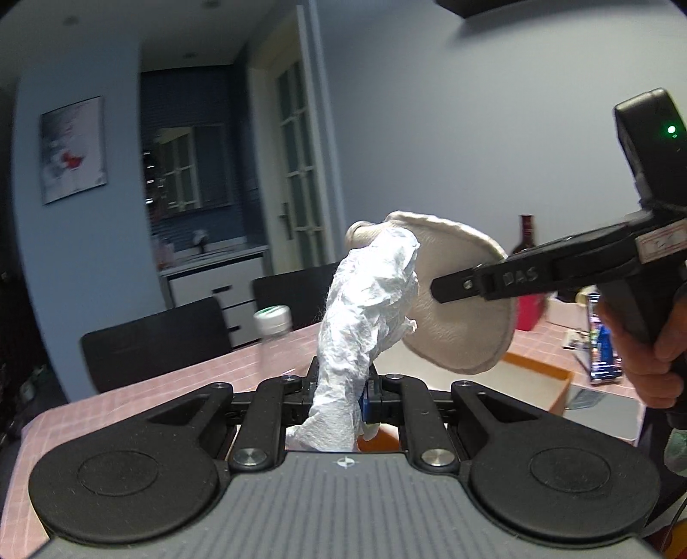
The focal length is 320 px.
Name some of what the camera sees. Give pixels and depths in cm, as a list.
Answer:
- crumpled white tissue (369, 310): 11.8 cm
- pink checked table (215, 366): 67.0 cm

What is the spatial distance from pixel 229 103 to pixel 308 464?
9.474 feet

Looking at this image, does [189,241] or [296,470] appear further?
[189,241]

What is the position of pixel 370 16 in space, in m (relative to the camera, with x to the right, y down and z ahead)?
(0.093, -1.020, 0.902)

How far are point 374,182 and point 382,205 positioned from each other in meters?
0.098

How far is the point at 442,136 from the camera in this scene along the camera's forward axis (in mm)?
877

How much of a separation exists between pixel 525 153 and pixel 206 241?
2334 mm

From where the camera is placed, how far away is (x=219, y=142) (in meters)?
2.318

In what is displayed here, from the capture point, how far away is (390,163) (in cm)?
109.6

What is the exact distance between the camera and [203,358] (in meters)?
0.742

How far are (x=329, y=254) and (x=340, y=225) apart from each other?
0.571ft

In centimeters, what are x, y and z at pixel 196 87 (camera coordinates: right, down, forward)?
(-123.4, -165.1, 208.9)

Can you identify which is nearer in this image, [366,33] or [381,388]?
[381,388]

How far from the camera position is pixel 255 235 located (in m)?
2.426

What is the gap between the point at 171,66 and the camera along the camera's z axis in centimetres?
185.3

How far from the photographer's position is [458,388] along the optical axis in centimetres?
9.5

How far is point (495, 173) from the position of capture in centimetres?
77.4

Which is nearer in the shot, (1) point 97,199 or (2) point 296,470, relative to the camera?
(2) point 296,470
